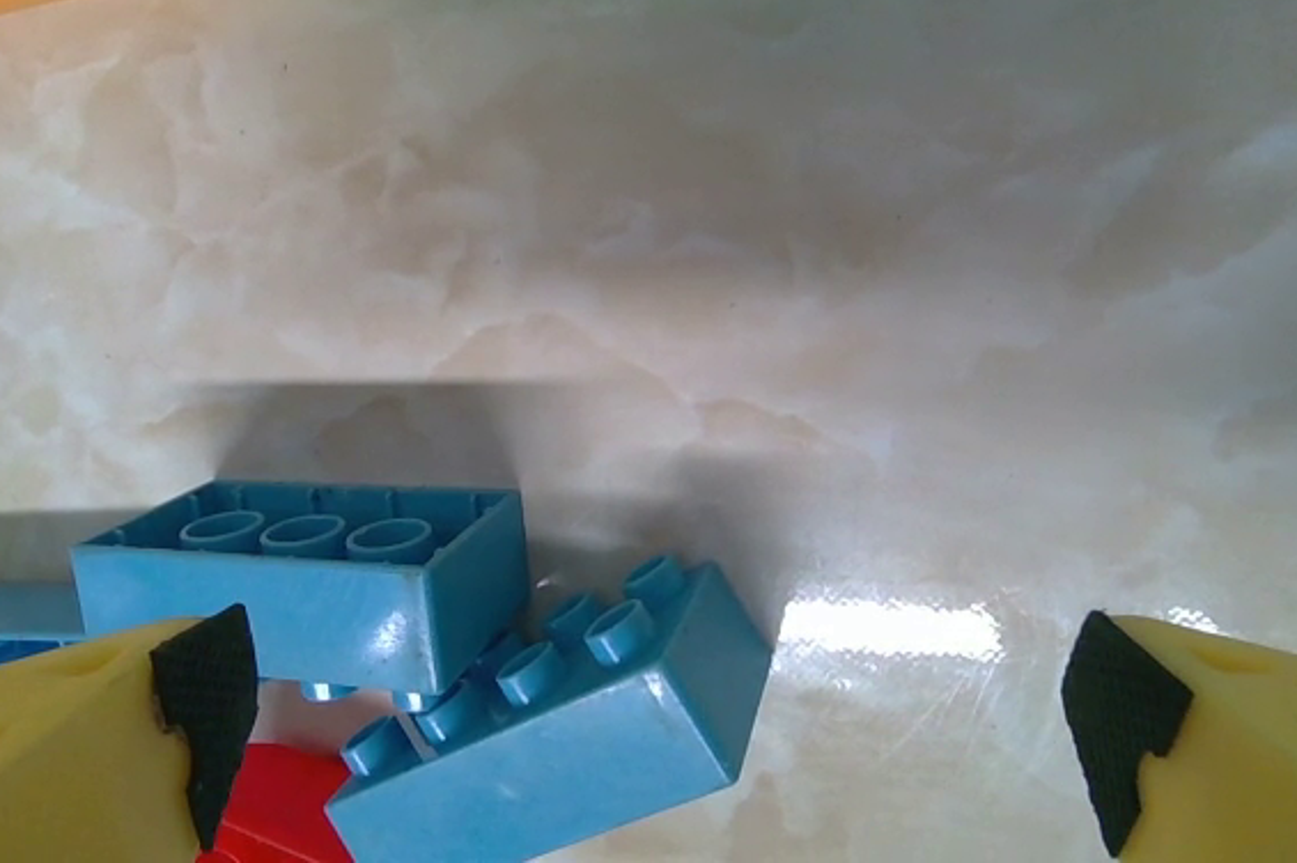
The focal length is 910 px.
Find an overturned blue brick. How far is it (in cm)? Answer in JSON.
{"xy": [308, 584], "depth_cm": 12.8}
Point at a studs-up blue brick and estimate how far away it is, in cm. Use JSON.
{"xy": [561, 721], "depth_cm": 12.1}
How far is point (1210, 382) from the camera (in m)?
0.121
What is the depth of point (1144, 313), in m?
0.121
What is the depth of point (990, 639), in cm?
13.5
